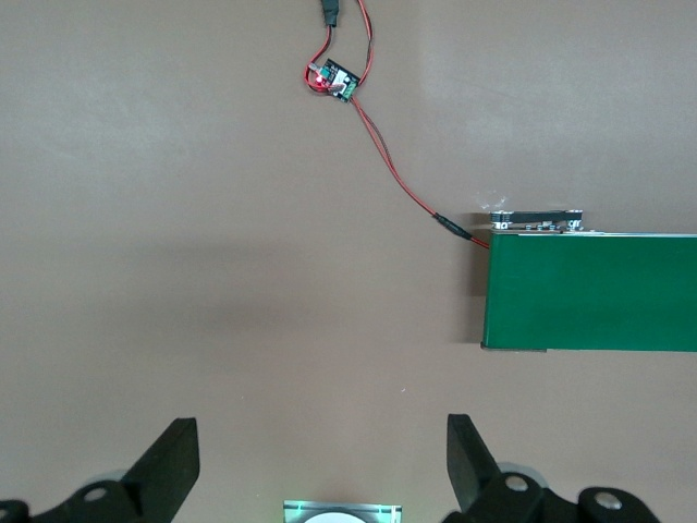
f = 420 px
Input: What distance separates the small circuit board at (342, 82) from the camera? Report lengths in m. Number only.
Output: 0.533
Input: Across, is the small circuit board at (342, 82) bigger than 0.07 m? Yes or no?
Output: No.
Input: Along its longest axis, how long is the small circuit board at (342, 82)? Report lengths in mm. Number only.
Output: 49
